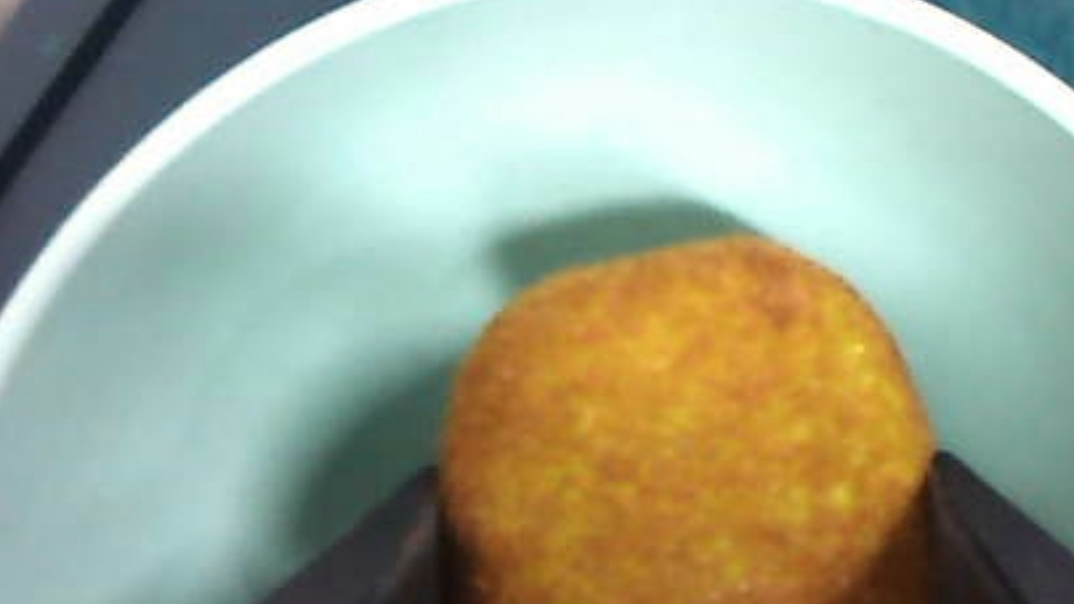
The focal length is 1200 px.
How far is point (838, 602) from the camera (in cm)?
10.3
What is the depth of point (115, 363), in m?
0.109
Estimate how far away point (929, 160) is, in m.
0.126
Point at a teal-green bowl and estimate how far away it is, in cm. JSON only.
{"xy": [224, 339], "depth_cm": 12.5}
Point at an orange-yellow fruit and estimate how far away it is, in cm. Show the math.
Pixel: (687, 528)
Edges: (447, 538), (929, 538)
Size in pixels = 929 − 447 = 482 px
Physical size ≈ 4.3 cm
Distance = focal length × physical size / size in pixels = 1200 × 4.3 / 482 = 10.7 cm
